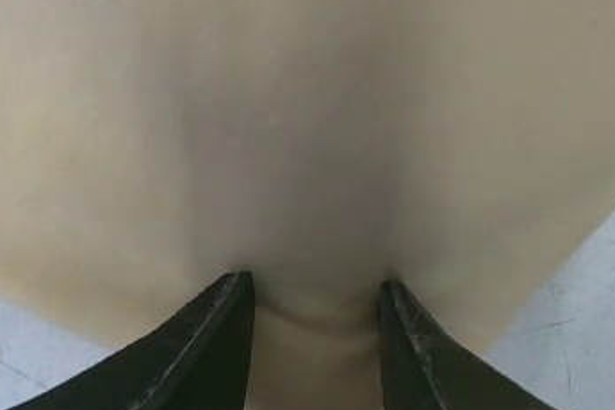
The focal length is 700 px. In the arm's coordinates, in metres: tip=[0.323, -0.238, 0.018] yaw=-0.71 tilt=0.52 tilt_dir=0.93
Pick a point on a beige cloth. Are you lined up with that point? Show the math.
Beige cloth: pixel (120, 41)
Where the gripper would land: (314, 288)
Error right in the image ≈ -0.037 m
Error up in the image ≈ 0.052 m
Image right, in the arm's axes = (cos(yaw), sin(yaw)) = (cos(-0.71), sin(-0.71)) = (0.758, -0.652)
Image up, in the arm's axes = (-sin(yaw), cos(yaw)) = (0.652, 0.758)
Move = error right × image right + error up × image up = -0.037 × (0.758, -0.652) + 0.052 × (0.652, 0.758) = (0.006, 0.064) m
Target = tip + move = (0.323, -0.238) + (0.006, 0.064) = (0.329, -0.174) m
Length of the move = √(0.006² + 0.064²) = 0.064 m
Lined up (within 0.02 m)? 0.064 ≥ 0.02, so no
